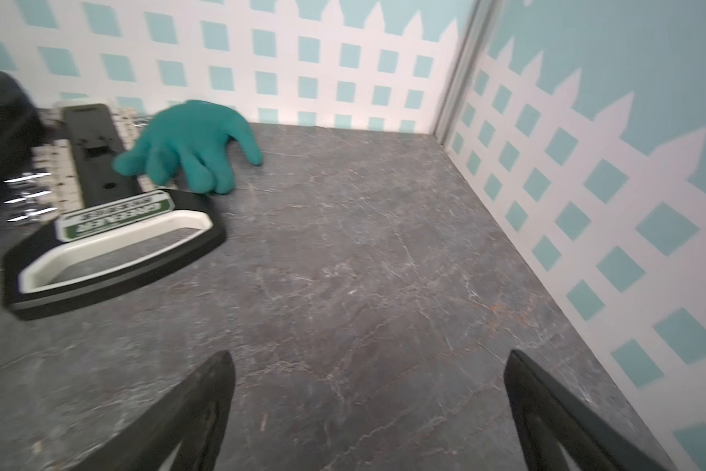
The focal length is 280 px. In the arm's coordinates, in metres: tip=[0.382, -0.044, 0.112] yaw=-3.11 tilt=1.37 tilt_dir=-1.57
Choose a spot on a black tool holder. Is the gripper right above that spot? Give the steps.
Black tool holder: at (109, 249)
Where the gripper would land: (342, 458)
Error right in the image ~ -0.188 m
Error up in the image ~ 0.105 m
Image right, in the arm's axes = (cos(yaw), sin(yaw)) = (cos(-3.11), sin(-3.11)) = (-1.000, -0.032)
Image up, in the arm's axes = (-sin(yaw), cos(yaw)) = (0.032, -1.000)
Move = error right * image right + error up * image up = -0.188 * (-1.000, -0.032) + 0.105 * (0.032, -1.000) = (0.191, -0.099) m
Target = tip + move = (0.382, -0.044) + (0.191, -0.099) = (0.573, -0.143) m
Length of the move = sqrt(0.191**2 + (-0.099)**2) = 0.215 m
Lined up (within 0.02 m)? 0.215 >= 0.02, so no
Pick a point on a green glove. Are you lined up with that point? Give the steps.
Green glove: at (194, 146)
Where the gripper would land: (342, 458)
Error right in the image ~ -0.186 m
Error up in the image ~ 0.236 m
Image right, in the arm's axes = (cos(yaw), sin(yaw)) = (cos(-3.11), sin(-3.11)) = (-1.000, -0.032)
Image up, in the arm's axes = (-sin(yaw), cos(yaw)) = (0.032, -1.000)
Move = error right * image right + error up * image up = -0.186 * (-1.000, -0.032) + 0.236 * (0.032, -1.000) = (0.194, -0.230) m
Target = tip + move = (0.382, -0.044) + (0.194, -0.230) = (0.576, -0.274) m
Length of the move = sqrt(0.194**2 + (-0.230)**2) = 0.301 m
Lined up (within 0.02 m)? 0.301 >= 0.02, so no
